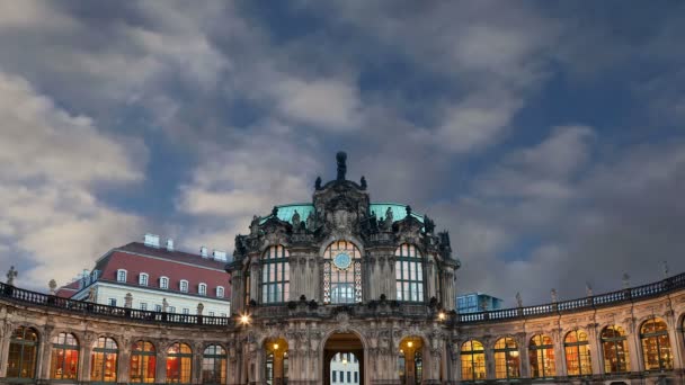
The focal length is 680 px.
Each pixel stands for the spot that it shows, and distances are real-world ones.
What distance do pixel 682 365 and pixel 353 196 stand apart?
33207 mm

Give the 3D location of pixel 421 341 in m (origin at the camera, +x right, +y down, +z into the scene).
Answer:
(7.81, 14.67, 66.56)

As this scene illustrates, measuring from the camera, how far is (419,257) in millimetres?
69125

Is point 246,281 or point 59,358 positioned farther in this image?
point 246,281

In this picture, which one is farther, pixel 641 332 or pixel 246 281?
pixel 246 281

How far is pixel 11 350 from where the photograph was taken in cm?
5528

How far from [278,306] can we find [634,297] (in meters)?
33.0

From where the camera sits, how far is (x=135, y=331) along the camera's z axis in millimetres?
67062

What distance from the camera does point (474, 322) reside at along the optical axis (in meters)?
71.0

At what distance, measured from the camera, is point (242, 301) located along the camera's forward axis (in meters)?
71.8

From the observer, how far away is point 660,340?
191 ft

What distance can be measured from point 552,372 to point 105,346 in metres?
43.4

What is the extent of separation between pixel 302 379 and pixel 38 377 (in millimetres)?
22925

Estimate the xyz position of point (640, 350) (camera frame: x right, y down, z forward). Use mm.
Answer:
(26214, 13924, 59562)

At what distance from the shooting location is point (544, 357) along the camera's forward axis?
67.0m

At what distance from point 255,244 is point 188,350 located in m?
13.2

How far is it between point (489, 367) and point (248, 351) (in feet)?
80.6

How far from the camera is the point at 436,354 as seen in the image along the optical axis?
214ft

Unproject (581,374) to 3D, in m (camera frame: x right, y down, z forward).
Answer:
(22.63, 17.20, 64.00)

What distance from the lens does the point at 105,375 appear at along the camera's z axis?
64.2m
